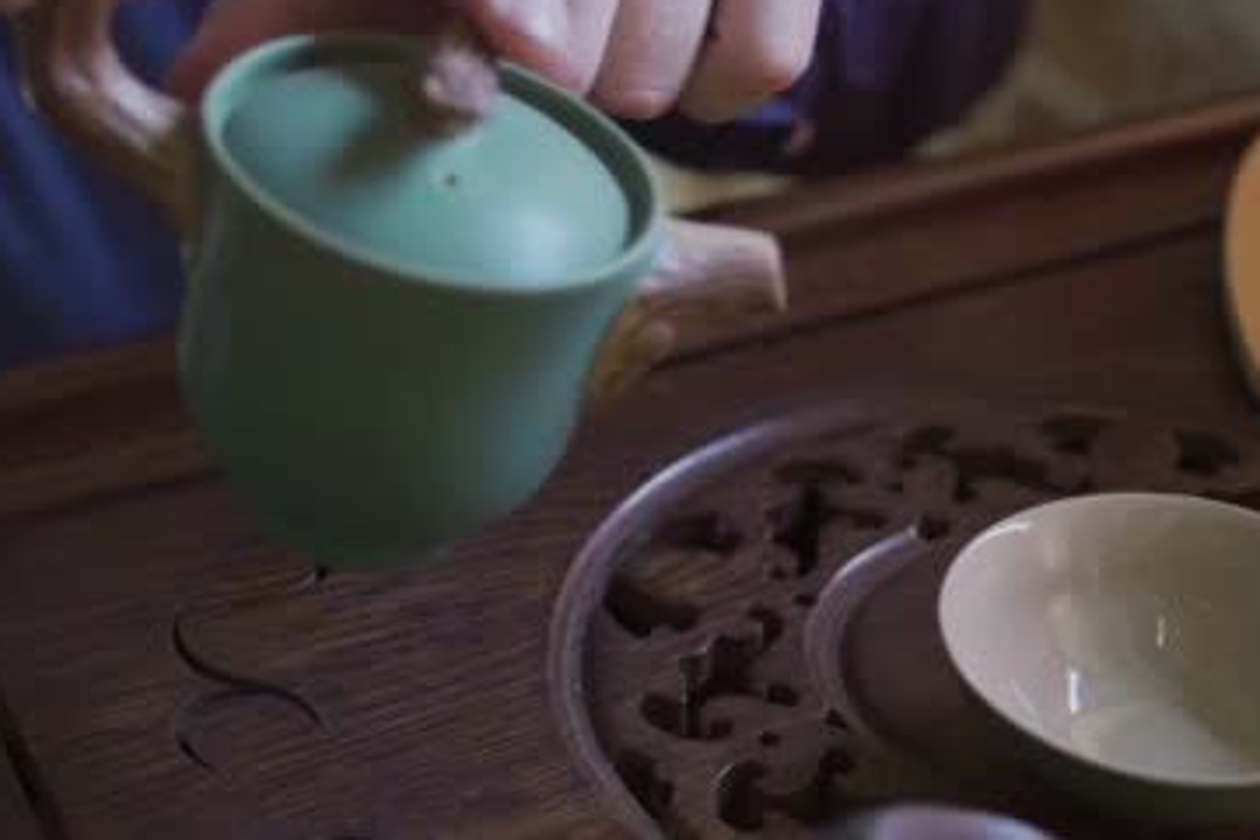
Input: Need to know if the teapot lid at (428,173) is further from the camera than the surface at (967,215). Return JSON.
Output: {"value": false}
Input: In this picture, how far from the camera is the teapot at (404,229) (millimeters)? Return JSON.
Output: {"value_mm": 561}
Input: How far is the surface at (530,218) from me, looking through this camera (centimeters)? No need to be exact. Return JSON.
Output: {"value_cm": 57}
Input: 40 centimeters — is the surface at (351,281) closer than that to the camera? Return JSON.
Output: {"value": false}
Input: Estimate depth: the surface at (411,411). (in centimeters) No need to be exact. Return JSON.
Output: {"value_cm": 57}
